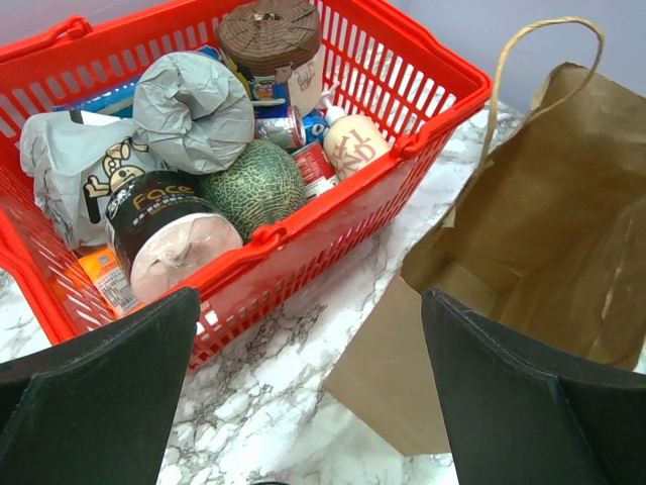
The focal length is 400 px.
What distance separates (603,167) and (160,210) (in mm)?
387

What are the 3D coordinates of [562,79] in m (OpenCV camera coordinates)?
(0.193, -0.137, 0.319)

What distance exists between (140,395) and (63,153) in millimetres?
337

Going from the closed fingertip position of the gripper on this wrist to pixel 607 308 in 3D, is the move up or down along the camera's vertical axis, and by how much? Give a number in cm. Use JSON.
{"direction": "down", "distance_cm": 2.3}

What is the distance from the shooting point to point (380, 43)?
0.52m

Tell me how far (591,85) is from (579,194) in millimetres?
103

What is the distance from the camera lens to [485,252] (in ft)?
1.68

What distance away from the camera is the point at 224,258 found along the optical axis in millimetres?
272

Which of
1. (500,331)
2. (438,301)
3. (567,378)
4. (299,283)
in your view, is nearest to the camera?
(567,378)

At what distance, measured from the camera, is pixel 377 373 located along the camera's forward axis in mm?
331

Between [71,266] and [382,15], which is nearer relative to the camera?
[71,266]

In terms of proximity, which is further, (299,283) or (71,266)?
(299,283)

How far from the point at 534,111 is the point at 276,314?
0.36 meters

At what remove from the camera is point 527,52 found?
72.6cm

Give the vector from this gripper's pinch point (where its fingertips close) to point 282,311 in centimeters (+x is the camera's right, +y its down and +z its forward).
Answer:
(-5.0, 6.4, 36.3)

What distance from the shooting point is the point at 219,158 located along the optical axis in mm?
384

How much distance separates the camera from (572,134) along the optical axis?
1.135ft

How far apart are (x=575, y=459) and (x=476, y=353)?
34 mm

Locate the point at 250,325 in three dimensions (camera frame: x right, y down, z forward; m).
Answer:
(-0.090, 0.095, 0.477)

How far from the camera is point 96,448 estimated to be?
0.08 m

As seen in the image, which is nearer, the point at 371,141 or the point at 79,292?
the point at 79,292

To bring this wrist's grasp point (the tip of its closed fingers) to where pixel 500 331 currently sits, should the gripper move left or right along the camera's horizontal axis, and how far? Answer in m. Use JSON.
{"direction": "right", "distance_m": 0.050}

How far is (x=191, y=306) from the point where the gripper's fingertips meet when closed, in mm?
43

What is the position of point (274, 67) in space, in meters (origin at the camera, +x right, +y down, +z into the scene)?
(-0.059, -0.204, 0.445)

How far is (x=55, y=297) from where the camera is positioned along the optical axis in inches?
10.03

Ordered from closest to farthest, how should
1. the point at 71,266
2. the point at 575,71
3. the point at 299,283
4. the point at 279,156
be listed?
the point at 575,71, the point at 71,266, the point at 279,156, the point at 299,283

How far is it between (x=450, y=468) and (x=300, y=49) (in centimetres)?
49.9
